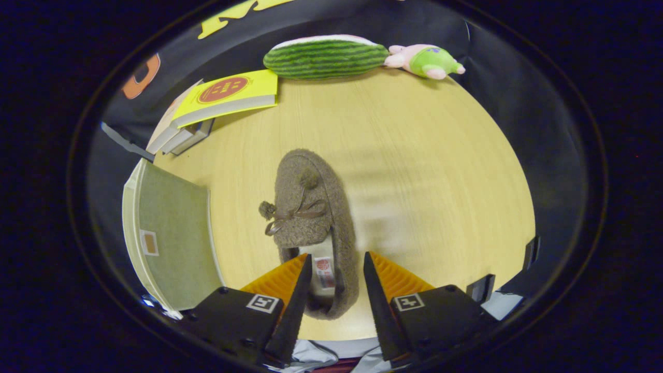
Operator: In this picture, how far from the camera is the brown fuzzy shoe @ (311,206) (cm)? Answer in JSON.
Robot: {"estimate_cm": 16.9}
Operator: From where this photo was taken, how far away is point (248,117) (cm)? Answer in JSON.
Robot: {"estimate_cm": 34.0}
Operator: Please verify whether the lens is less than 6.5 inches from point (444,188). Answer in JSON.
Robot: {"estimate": false}
